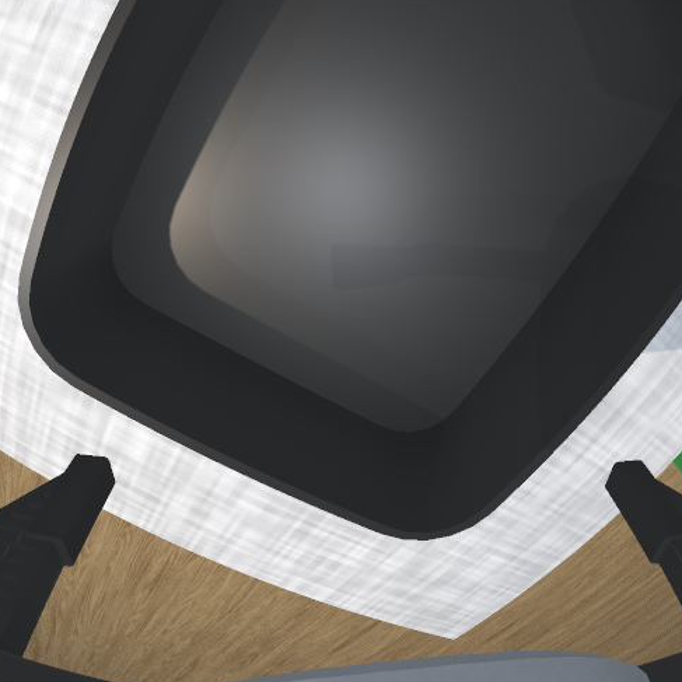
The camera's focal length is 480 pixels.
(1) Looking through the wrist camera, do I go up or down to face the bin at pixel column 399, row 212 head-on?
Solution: up
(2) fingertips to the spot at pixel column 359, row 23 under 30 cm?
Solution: yep
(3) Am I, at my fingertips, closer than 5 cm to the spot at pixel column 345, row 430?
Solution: nope
